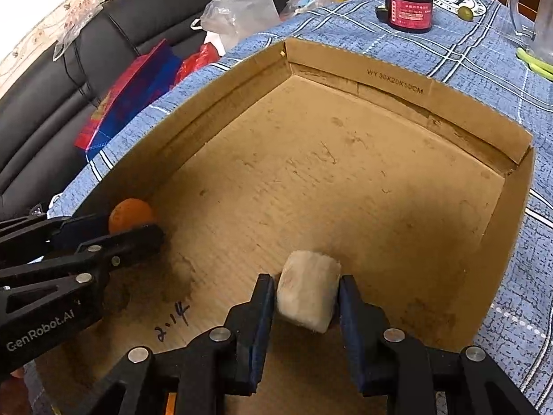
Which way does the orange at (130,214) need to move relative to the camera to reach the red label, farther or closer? farther
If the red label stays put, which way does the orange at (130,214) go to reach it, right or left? right
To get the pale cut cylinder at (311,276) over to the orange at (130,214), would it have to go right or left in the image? left
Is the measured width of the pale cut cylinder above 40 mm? no
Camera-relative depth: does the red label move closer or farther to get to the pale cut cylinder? closer
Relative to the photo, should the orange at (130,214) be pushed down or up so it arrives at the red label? up
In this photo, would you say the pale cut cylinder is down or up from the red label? down
